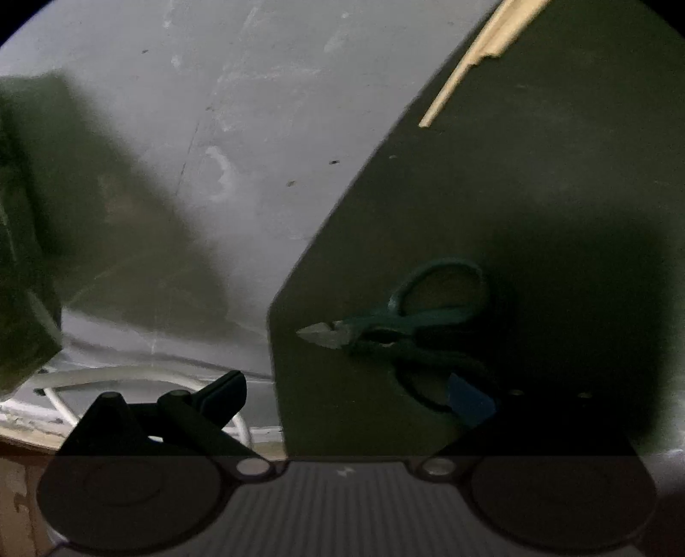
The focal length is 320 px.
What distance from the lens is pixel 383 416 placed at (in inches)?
7.32

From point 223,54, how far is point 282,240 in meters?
0.193

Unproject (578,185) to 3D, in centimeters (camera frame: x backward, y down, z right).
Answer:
(-10.4, -4.8, 10.2)

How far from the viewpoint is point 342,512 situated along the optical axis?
4.1 cm

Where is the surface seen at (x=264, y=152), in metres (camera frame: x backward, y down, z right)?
(-0.232, -0.115, -0.065)

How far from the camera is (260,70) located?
0.574 ft

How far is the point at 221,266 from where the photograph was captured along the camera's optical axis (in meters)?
0.324

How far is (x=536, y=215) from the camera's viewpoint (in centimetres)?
12.2

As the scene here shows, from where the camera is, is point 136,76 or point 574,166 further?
point 136,76

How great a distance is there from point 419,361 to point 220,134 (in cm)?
21.5

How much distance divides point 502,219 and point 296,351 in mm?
227

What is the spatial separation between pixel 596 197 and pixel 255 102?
0.222 m

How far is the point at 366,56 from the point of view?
0.182 m

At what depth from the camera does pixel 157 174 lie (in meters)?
0.217

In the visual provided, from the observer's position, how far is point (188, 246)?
28.9cm

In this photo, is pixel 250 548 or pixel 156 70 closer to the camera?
pixel 250 548

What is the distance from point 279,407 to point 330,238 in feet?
0.608

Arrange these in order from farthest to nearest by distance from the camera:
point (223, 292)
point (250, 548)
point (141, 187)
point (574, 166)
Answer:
point (223, 292), point (141, 187), point (574, 166), point (250, 548)

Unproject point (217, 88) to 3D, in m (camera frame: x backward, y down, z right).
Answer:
(-0.178, -0.148, -0.091)

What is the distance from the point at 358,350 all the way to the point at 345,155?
0.527ft

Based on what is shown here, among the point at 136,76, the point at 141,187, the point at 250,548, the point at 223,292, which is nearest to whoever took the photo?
the point at 250,548

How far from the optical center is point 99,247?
0.826ft

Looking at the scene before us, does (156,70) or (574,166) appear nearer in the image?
(574,166)
